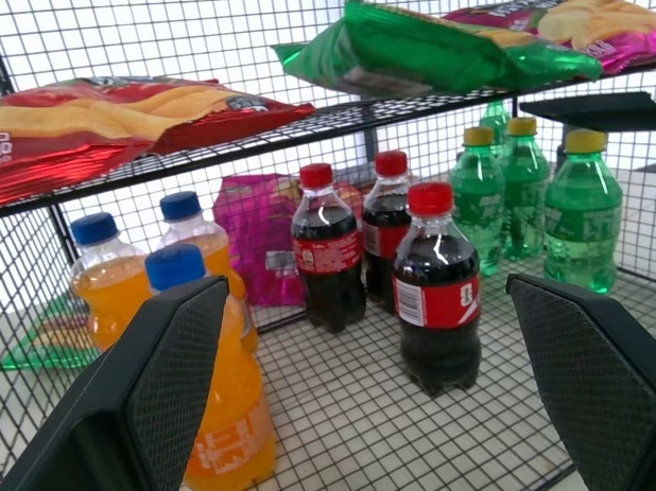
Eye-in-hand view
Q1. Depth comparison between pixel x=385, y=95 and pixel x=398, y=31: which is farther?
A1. pixel x=385, y=95

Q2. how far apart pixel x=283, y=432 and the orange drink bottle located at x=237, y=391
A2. 87 mm

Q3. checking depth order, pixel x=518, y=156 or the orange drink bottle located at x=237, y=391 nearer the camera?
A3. the orange drink bottle located at x=237, y=391

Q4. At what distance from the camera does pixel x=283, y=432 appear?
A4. 296 mm

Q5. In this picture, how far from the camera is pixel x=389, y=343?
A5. 372 mm

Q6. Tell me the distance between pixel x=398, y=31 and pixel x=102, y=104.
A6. 139 mm

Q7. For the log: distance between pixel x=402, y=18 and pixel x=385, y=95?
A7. 42 mm

